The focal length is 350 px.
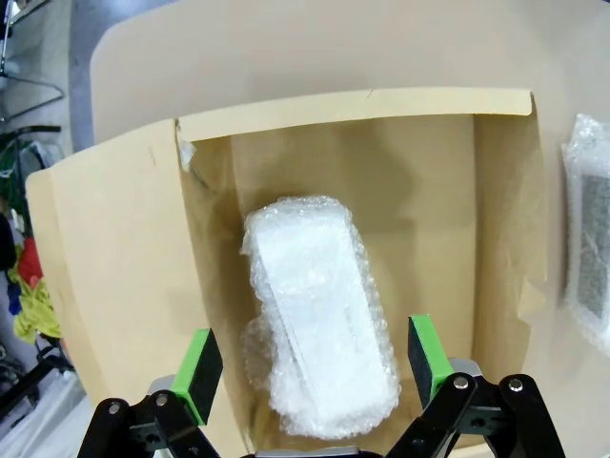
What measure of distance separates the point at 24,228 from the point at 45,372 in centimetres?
73.2

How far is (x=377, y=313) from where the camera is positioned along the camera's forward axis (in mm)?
193

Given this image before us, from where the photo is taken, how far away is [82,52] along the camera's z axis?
3.513 feet

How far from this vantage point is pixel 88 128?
44.64 inches

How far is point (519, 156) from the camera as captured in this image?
16.9cm

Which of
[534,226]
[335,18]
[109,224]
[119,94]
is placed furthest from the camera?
[119,94]

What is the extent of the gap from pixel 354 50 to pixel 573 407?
0.44 meters

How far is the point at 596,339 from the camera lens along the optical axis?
196 millimetres

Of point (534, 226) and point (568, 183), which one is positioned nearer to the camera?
point (534, 226)

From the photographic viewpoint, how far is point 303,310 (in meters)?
0.18

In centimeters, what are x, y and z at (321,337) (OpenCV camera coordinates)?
(0.7, 5.5, 18.1)

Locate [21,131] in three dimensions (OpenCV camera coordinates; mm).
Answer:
(-1156, -415, 1001)

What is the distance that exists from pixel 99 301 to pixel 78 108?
4.313 feet

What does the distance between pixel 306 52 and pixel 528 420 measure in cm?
24.6

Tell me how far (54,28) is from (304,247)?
1728 millimetres

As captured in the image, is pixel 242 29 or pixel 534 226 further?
pixel 242 29

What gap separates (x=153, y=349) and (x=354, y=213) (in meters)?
0.17

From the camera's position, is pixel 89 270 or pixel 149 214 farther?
pixel 89 270

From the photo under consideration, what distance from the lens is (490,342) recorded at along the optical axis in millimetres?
228

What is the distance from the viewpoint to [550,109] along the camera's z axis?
0.712ft

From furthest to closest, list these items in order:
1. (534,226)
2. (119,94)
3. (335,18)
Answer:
(119,94) → (335,18) → (534,226)

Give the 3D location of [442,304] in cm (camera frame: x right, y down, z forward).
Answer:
(10.6, 5.6, 25.8)

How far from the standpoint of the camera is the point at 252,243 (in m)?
0.18
